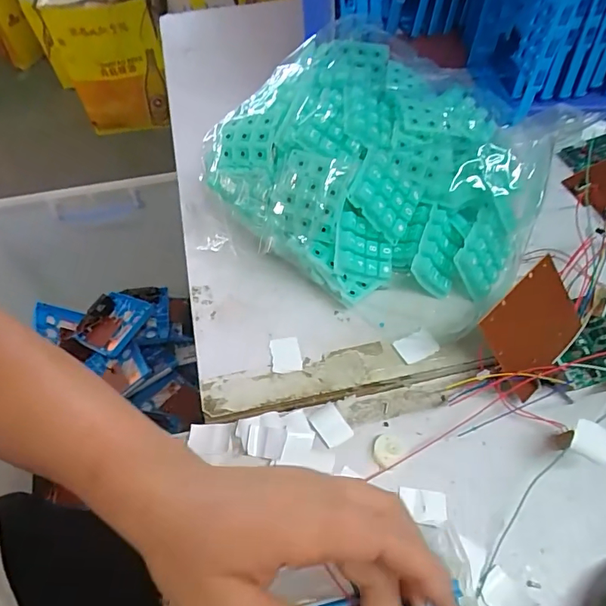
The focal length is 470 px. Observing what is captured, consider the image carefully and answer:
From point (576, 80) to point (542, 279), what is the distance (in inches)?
10.98

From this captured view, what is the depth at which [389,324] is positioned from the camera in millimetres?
354

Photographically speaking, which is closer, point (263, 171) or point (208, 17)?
point (263, 171)

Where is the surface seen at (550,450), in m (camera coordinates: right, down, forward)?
(0.163, 0.097, 0.309)

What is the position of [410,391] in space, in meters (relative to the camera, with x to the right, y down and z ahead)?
(0.077, 0.064, 0.337)

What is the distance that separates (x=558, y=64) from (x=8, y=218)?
0.951 meters

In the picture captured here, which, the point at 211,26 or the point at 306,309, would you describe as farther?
the point at 211,26

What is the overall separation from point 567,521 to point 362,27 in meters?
0.411

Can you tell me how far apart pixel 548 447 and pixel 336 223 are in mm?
210

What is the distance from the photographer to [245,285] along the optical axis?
37.6 centimetres

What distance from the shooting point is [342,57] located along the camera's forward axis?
42.1cm

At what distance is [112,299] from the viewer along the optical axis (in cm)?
102.6

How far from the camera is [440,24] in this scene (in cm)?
58.0

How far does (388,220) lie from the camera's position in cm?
34.7

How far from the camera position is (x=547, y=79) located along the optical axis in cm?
45.9

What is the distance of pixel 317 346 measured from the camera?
34.4 centimetres

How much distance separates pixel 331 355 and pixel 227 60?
1.621ft

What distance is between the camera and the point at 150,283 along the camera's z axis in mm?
1097

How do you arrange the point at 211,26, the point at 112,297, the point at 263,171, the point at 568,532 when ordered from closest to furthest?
1. the point at 568,532
2. the point at 263,171
3. the point at 211,26
4. the point at 112,297

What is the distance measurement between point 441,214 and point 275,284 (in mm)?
139

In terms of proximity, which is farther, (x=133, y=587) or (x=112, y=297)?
(x=112, y=297)

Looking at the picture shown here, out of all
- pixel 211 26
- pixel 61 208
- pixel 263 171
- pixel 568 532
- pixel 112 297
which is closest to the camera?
pixel 568 532

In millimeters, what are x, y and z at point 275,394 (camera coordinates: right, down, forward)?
(-19, 63, 324)
